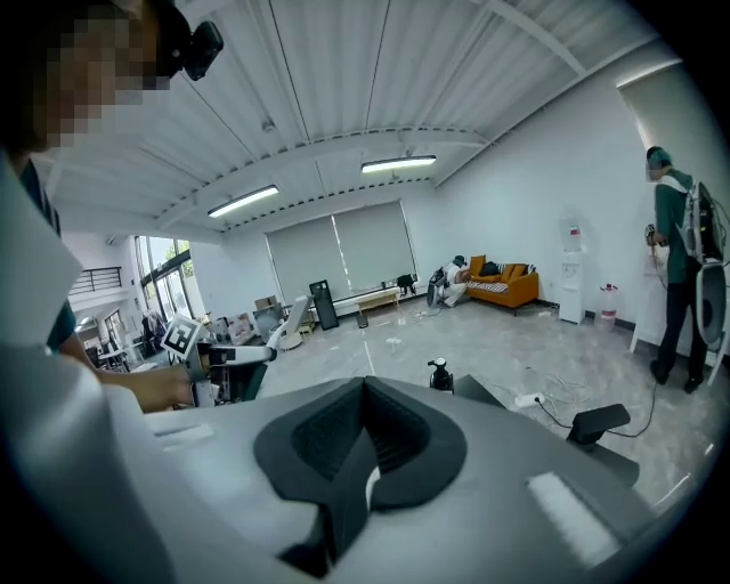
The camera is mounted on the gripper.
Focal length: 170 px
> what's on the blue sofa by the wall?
the sofa is actually orange, and it has some cushions on it.
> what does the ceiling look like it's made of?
it looks like corrugated metal panels painted white.
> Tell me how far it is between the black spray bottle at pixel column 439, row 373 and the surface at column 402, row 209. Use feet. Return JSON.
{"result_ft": 15.6}
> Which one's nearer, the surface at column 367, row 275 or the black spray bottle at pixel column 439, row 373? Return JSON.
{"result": "black spray bottle at pixel column 439, row 373"}
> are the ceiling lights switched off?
no, the ceiling lights are on.
